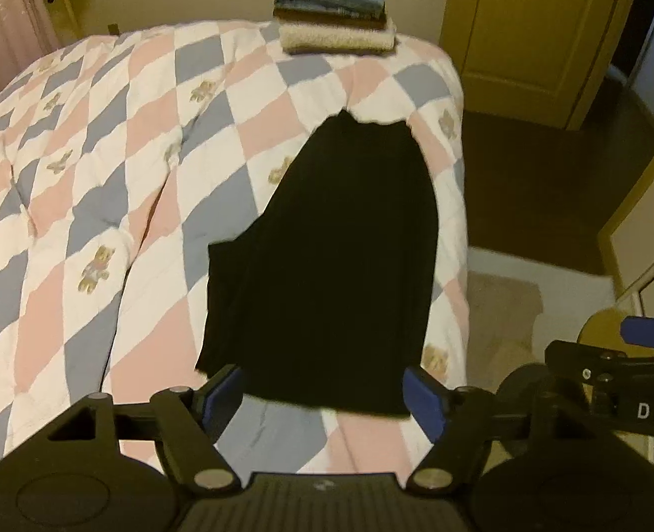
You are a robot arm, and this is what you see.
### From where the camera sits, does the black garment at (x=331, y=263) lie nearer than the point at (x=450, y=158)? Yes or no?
Yes

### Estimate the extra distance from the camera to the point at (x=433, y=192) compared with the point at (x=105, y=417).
Roughly 45.4 cm

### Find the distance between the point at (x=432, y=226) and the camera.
Roughly 49.0 cm

